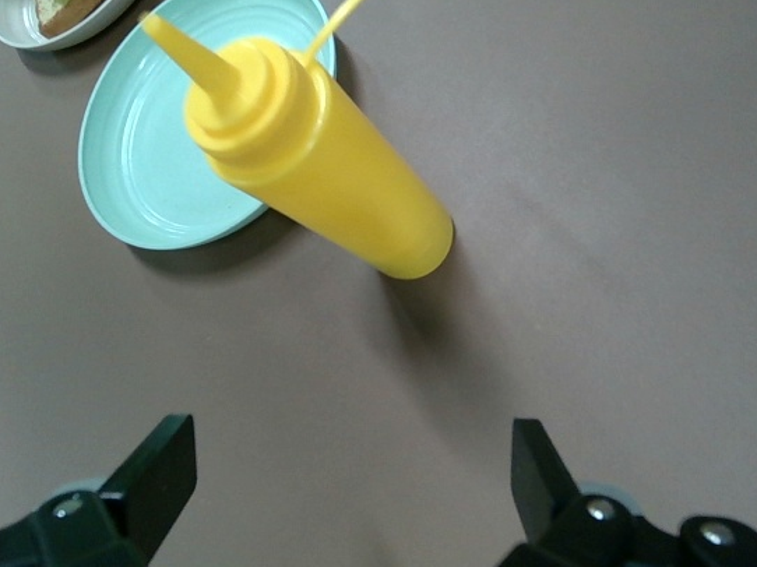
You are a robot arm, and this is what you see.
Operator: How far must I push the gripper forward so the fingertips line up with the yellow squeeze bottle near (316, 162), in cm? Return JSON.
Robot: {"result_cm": 0.9}
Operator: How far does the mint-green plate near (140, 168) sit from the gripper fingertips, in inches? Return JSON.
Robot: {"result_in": 11.2}
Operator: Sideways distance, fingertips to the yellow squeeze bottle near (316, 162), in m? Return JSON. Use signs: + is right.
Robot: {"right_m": -0.013}
